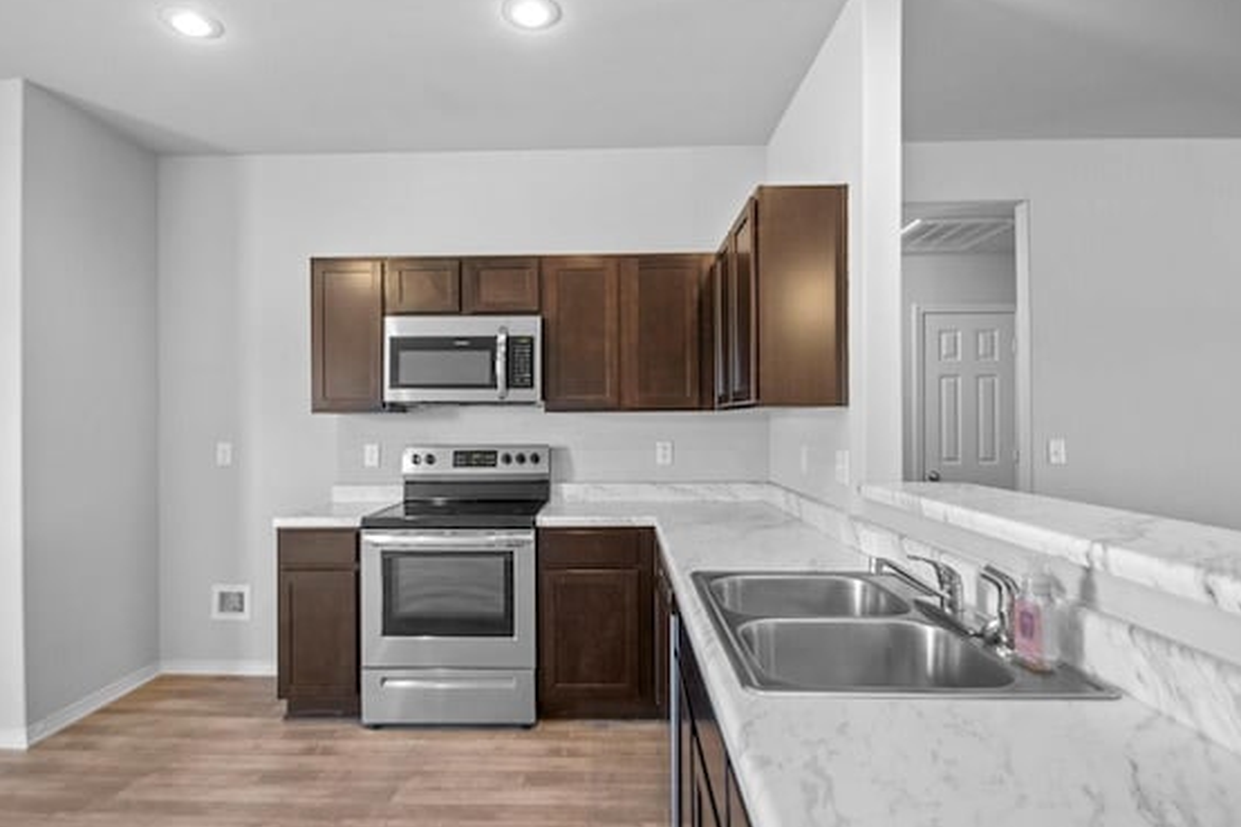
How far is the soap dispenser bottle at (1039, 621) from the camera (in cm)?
119.5
